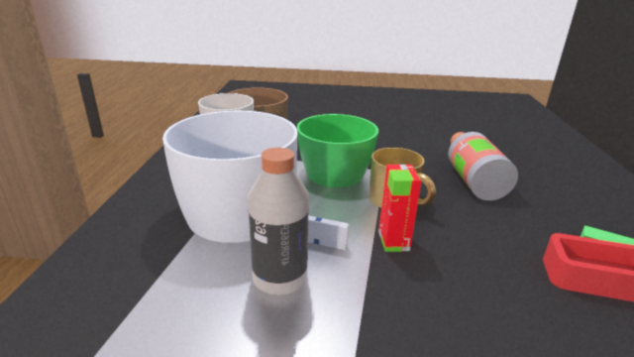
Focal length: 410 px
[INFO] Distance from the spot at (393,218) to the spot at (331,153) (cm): 15
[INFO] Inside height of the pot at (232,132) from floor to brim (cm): 11
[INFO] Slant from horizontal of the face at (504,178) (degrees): 90
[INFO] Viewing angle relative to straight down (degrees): 62
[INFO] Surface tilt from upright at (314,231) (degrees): 0
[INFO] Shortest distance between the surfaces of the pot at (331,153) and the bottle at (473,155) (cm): 13
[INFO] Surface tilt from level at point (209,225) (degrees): 79
